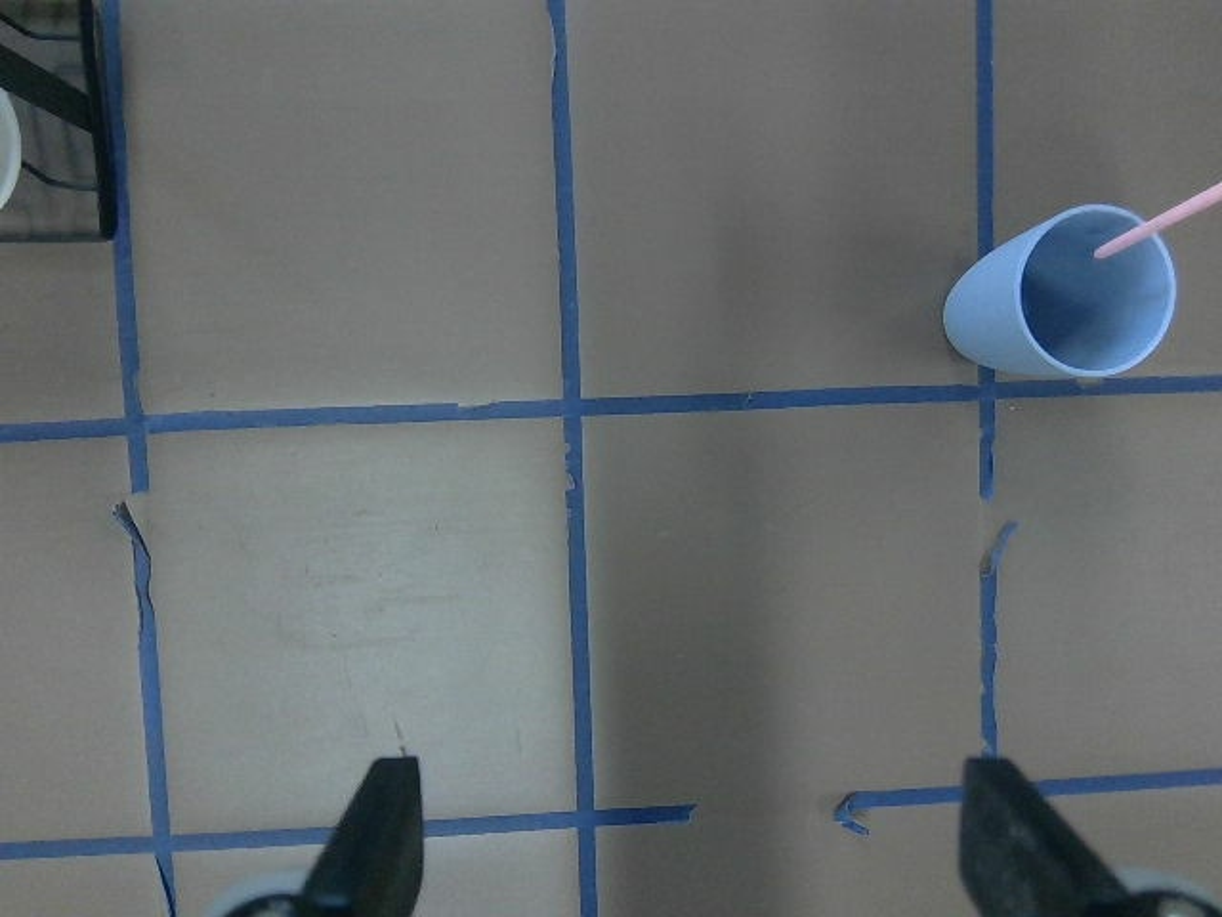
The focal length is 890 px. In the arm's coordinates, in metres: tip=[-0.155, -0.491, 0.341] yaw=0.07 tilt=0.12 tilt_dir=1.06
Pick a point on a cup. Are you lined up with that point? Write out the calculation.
Cup: at (1037, 306)
Spot straight below the gripper: (603, 556)
Offset right in the image ≈ 0.249 m
Offset up in the image ≈ 0.139 m
Image right, in the arm's axes = (cos(yaw), sin(yaw)) = (cos(0.07), sin(0.07)) = (0.998, 0.070)
Image up, in the arm's axes = (-sin(yaw), cos(yaw)) = (-0.070, 0.998)
Move = offset right × image right + offset up × image up = 0.249 × (0.998, 0.070) + 0.139 × (-0.070, 0.998) = (0.239, 0.156) m
Target = tip + move = (-0.155, -0.491) + (0.239, 0.156) = (0.084, -0.335) m
Distance to move = √(0.239² + 0.156²) = 0.285 m
Lined up (within 0.02 m)? 0.285 ≥ 0.02, so no
